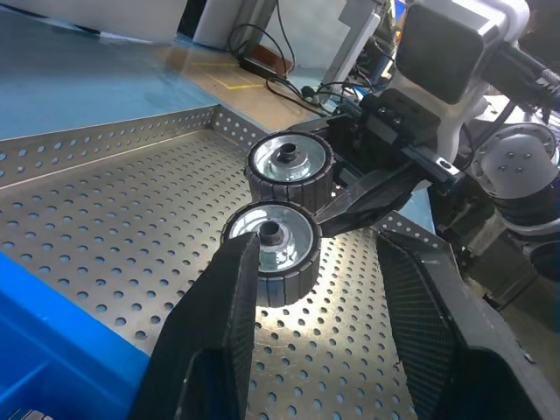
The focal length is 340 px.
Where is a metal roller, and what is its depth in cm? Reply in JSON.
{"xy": [290, 164], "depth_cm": 14.6}
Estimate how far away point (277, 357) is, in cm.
23.5
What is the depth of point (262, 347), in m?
0.236
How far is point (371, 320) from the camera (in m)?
0.312
